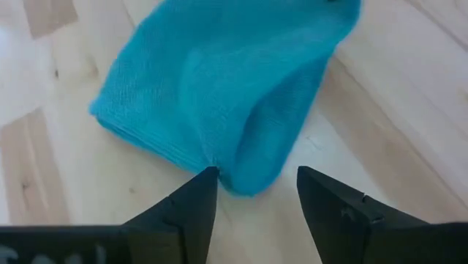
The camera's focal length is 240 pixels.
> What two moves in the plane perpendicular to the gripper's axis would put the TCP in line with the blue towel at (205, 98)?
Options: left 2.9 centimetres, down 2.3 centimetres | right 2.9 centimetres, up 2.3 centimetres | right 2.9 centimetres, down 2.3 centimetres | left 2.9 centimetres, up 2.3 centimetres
left 2.9 centimetres, up 2.3 centimetres
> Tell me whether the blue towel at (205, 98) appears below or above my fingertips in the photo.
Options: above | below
above
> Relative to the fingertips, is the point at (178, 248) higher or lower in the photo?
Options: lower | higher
lower
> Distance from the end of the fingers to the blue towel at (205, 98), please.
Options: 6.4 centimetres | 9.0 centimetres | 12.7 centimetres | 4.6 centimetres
6.4 centimetres
